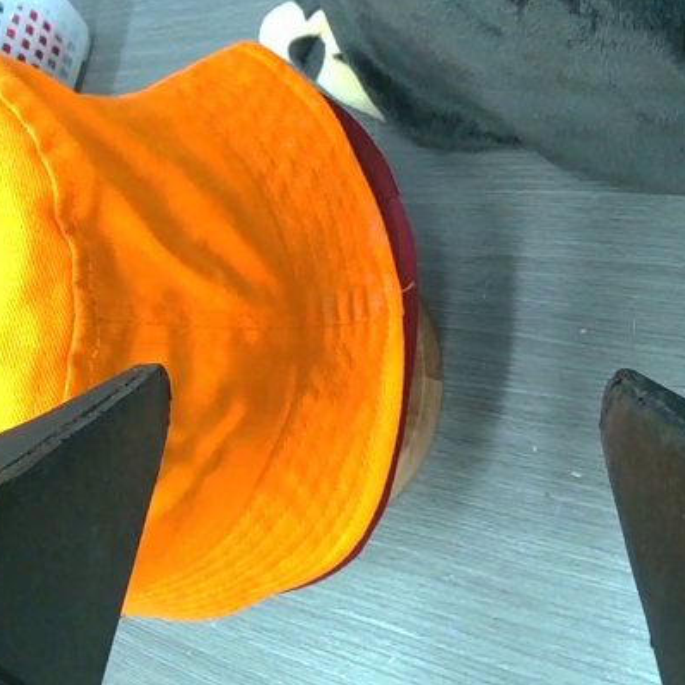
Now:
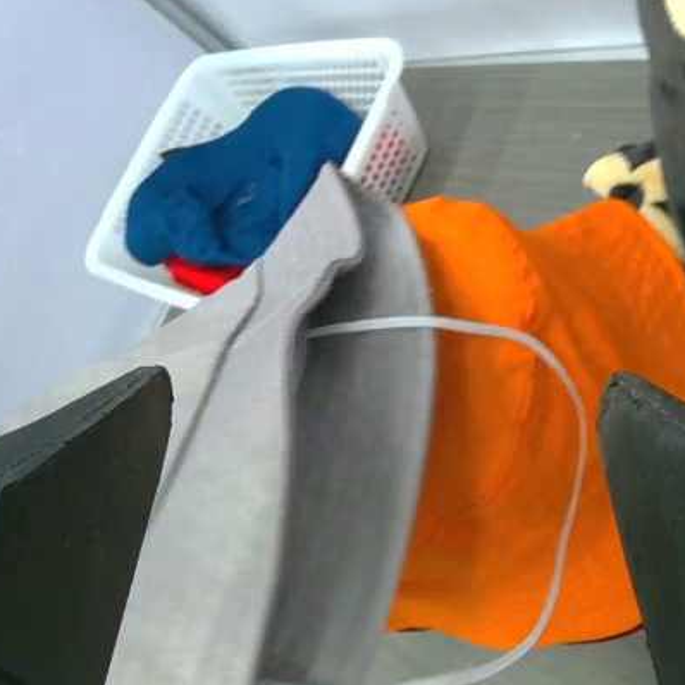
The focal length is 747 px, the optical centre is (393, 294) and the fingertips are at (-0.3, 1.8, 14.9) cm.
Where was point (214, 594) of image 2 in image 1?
out of view
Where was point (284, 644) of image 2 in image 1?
out of view
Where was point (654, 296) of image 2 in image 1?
[299, 155]
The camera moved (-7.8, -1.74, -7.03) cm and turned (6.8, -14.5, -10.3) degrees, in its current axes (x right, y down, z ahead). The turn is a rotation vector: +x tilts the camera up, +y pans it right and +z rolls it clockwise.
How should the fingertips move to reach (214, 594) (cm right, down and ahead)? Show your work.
Same point in image 1: out of view, so can't triangulate
Depth ≈ 18.3 cm
Right of the camera = (x − centre x) × depth ÷ focal length = (214 − 393) × 18.3 ÷ 747 = -4.4 cm
Down from the camera = (y − centre y) × depth ÷ focal length = (594 − 294) × 18.3 ÷ 747 = 7.3 cm
Offset = (right, down, depth) − fingertips = (-4.4, 7.3, 18.3) − (-0.3, 1.8, 14.9) = (-4.1, 5.5, 3.4) cm
Between the fingers? no
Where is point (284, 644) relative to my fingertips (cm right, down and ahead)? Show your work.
Same point in image 1: out of view, so can't triangulate
Depth ≈ 19.0 cm
Right of the camera = (x − centre x) × depth ÷ focal length = (284 − 393) × 19.0 ÷ 747 = -2.8 cm
Down from the camera = (y − centre y) × depth ÷ focal length = (644 − 294) × 19.0 ÷ 747 = 8.9 cm
Offset = (right, down, depth) − fingertips = (-2.8, 8.9, 19.0) − (-0.3, 1.8, 14.9) = (-2.5, 7.1, 4.1) cm
Between the fingers? no
